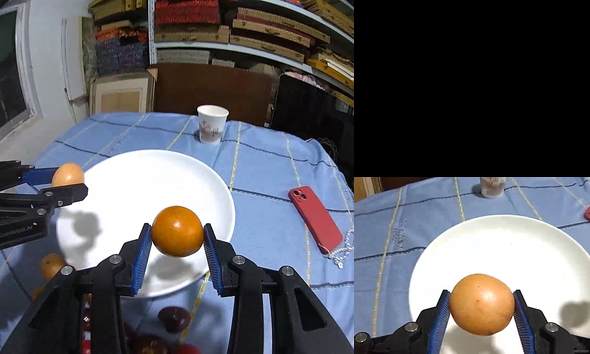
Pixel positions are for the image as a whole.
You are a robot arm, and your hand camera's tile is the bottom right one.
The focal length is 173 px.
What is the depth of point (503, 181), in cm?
36.7
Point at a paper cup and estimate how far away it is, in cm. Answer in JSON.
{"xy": [492, 177], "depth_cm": 34.9}
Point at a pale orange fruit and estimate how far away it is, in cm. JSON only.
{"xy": [482, 304], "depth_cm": 9.8}
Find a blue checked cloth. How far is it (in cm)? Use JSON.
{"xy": [357, 241], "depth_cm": 30.5}
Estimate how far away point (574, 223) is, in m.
0.34
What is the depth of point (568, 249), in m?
0.25
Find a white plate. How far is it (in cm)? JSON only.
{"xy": [511, 241], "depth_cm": 28.6}
